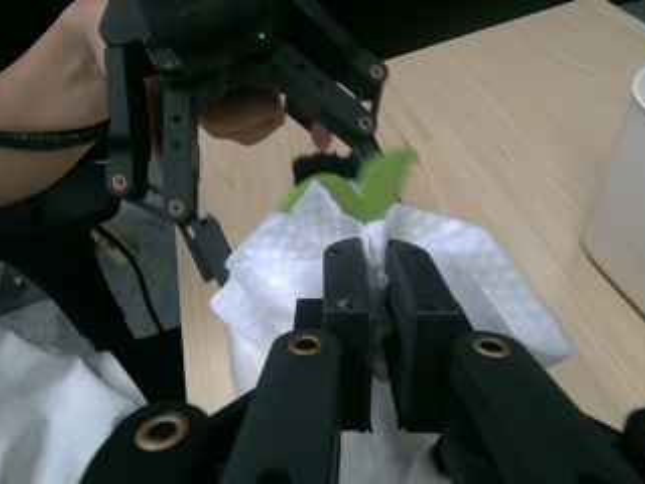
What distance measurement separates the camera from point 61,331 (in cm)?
122.5

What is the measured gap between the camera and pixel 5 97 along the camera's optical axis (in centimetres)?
27.5

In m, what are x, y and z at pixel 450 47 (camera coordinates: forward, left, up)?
(0.572, -0.169, 0.256)

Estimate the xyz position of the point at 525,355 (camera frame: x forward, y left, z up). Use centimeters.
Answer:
(6.6, -3.1, -1.7)

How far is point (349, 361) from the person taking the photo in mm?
76

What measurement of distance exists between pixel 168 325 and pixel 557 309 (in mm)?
1048

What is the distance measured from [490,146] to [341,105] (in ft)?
1.05

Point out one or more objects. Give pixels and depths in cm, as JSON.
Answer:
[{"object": "green felt leaf", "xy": [369, 186], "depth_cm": 16.6}, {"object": "white paper tissue", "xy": [285, 267], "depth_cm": 12.1}]

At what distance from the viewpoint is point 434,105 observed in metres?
0.50

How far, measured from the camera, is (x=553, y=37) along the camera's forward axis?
544mm

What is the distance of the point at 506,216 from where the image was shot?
39.1cm

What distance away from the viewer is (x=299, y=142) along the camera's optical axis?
50.9 cm

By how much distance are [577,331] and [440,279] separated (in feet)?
0.95

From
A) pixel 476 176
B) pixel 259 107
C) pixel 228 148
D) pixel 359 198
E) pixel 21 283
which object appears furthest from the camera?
pixel 21 283

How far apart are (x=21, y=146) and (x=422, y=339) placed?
313 mm

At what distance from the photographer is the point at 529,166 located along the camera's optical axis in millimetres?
422

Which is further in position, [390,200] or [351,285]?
[390,200]

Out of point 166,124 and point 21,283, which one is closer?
point 166,124
